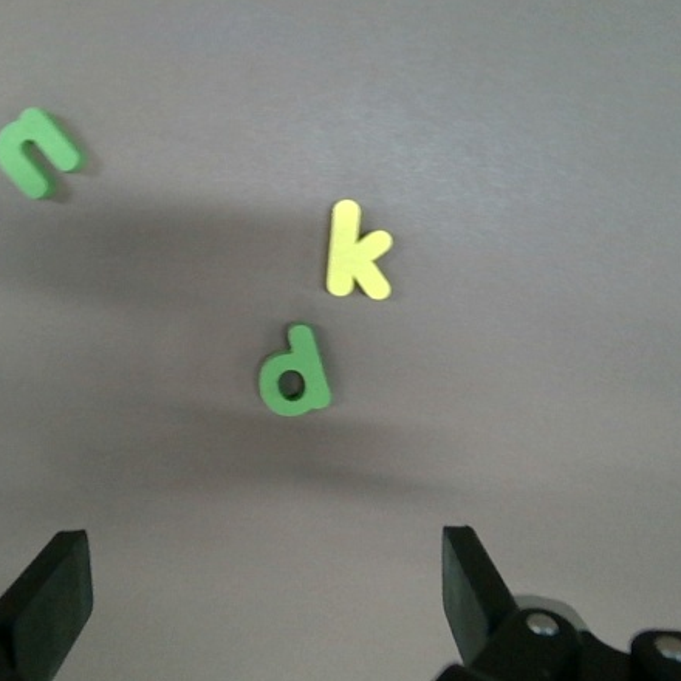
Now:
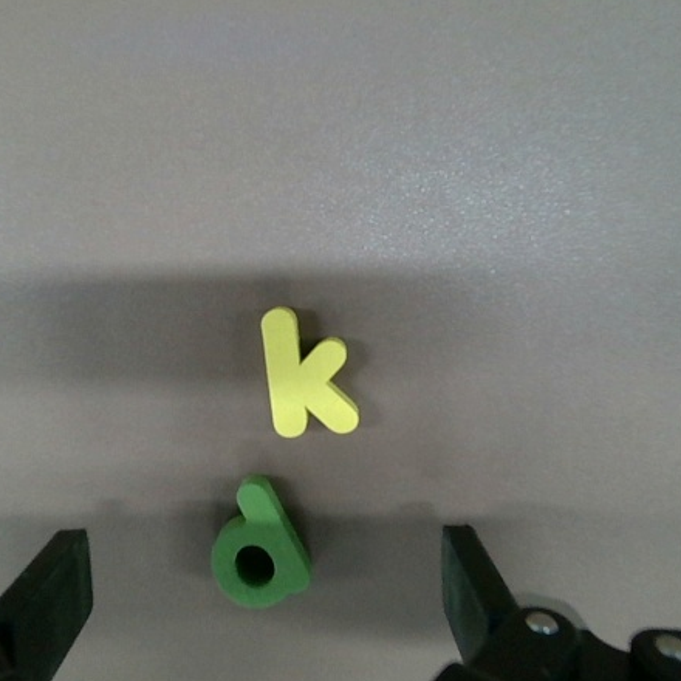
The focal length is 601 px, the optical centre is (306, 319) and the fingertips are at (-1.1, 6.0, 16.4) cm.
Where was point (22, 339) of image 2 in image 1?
[139, 186]
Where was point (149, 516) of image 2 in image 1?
[215, 338]
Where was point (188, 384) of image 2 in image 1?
[264, 245]
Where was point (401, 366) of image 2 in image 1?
[426, 259]
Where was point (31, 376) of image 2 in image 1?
[142, 217]
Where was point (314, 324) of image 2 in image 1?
[369, 217]
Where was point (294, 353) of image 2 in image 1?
[353, 235]
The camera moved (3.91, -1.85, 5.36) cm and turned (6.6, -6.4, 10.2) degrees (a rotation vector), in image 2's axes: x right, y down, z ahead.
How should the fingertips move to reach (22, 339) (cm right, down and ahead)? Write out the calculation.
Same point in image 1: (139, 186)
Lens distortion: small
With the camera's turn undone = (139, 186) rotated by (-6.6, 6.4, -10.2) degrees = (197, 284)
Parallax in x = 197 - 22 = 175 px
Pixels from centre = 197 - 306 = -109 px
Depth = (focal length * move right - pixels from centre * move ahead) / parallax = (601 * 3.91 - (-109) * 5.36) / 175 = (2349.91 - (-584.24)) / 175 = 2934.15 / 175 = 16.8 cm
Right of the camera = (x - centre x) * depth / focal length = (22 - 306) * 16.8 / 601 = -7.9 cm
Down from the camera = (y - centre y) * depth / focal length = (339 - 319) * 16.8 / 601 = 0.6 cm
From the fingertips = (right, down, depth) - fingertips = (-7.9, 0.6, 16.8) - (-1.1, 6.0, 16.4) = (-6.8, -5.4, 0.4) cm
If I closed now, would that point be between the fingertips? no
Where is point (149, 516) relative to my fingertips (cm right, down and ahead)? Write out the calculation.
Same point in image 1: (215, 338)
Lens distortion: small
With the camera's turn undone = (215, 338) rotated by (-6.6, 6.4, -10.2) degrees = (293, 417)
Parallax in x = 293 - 149 = 144 px
Pixels from centre = 293 - 306 = -13 px
Depth = (focal length * move right - pixels from centre * move ahead) / parallax = (601 * 3.91 - (-13) * 5.36) / 144 = (2349.91 - (-69.68)) / 144 = 2419.59 / 144 = 16.8 cm
Right of the camera = (x - centre x) * depth / focal length = (149 - 306) * 16.8 / 601 = -4.4 cm
Down from the camera = (y - centre y) * depth / focal length = (516 - 319) * 16.8 / 601 = 5.5 cm
From the fingertips = (right, down, depth) - fingertips = (-4.4, 5.5, 16.8) - (-1.1, 6.0, 16.4) = (-3.3, -0.5, 0.4) cm
If I closed now, would that point be between the fingertips? maybe
